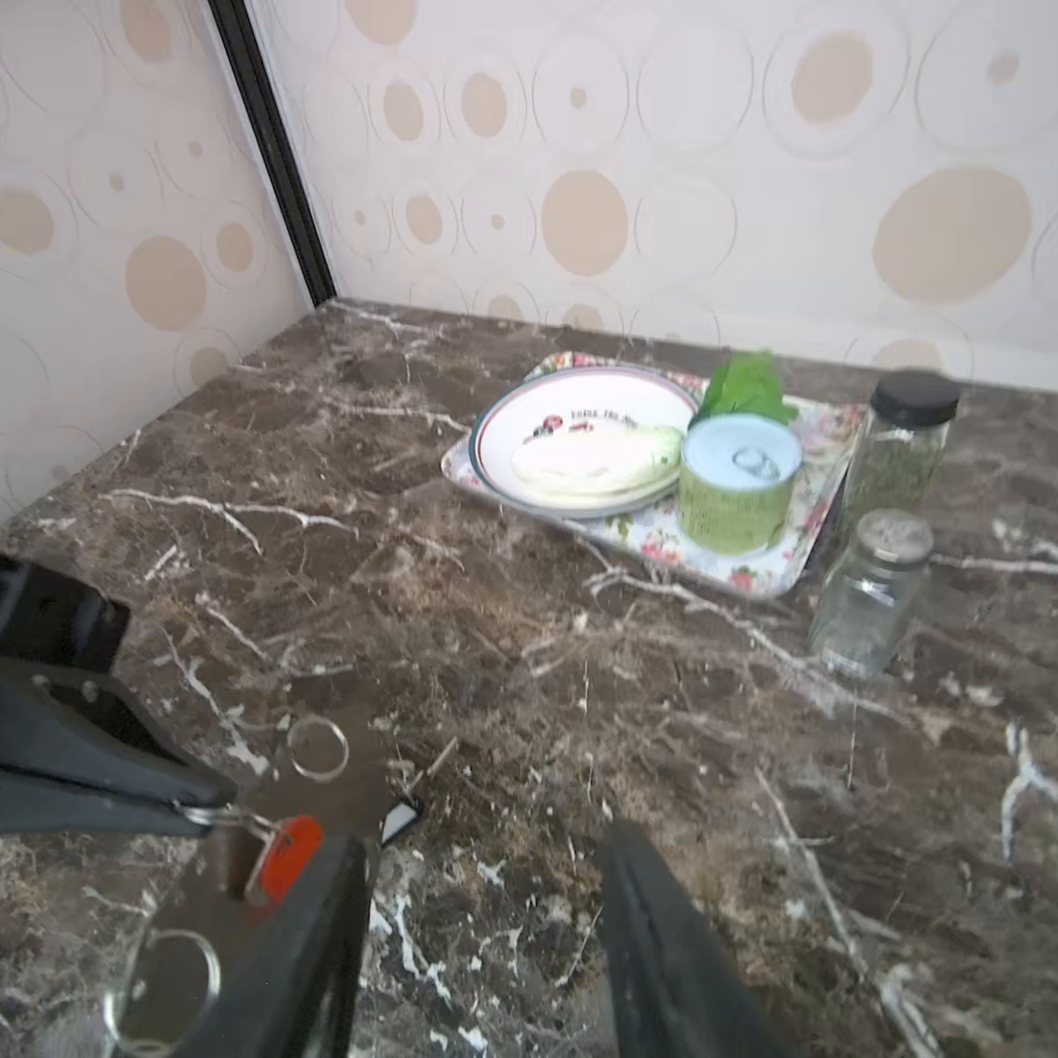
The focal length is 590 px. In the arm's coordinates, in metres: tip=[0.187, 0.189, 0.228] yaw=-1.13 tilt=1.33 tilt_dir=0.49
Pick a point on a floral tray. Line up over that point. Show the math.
Floral tray: at (757, 575)
Where the gripper would land: below the image
Error right in the image ≈ 0.153 m
Error up in the image ≈ 0.241 m
Image right, in the arm's axes = (cos(yaw), sin(yaw)) = (cos(-1.13), sin(-1.13)) = (0.427, -0.904)
Image up, in the arm's axes = (-sin(yaw), cos(yaw)) = (0.904, 0.427)
Move = error right × image right + error up × image up = 0.153 × (0.427, -0.904) + 0.241 × (0.904, 0.427) = (0.283, -0.035) m
Target = tip + move = (0.187, 0.189) + (0.283, -0.035) = (0.470, 0.154) m
Distance to move = √(0.283² + (-0.035)²) = 0.285 m
Lined up before the move (within 0.02 m)? 0.285 ≥ 0.02, so no
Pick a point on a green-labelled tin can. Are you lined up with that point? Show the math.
Green-labelled tin can: at (740, 468)
Where the gripper would land: below the image
Error right in the image ≈ 0.146 m
Error up in the image ≈ 0.274 m
Image right, in the arm's axes = (cos(yaw), sin(yaw)) = (cos(-1.13), sin(-1.13)) = (0.427, -0.904)
Image up, in the arm's axes = (-sin(yaw), cos(yaw)) = (0.904, 0.427)
Move = error right × image right + error up × image up = 0.146 × (0.427, -0.904) + 0.274 × (0.904, 0.427) = (0.310, -0.015) m
Target = tip + move = (0.187, 0.189) + (0.310, -0.015) = (0.497, 0.174) m
Distance to move = √(0.310² + (-0.015)²) = 0.310 m
Lined up (within 0.02 m)? 0.310 ≥ 0.02, so no
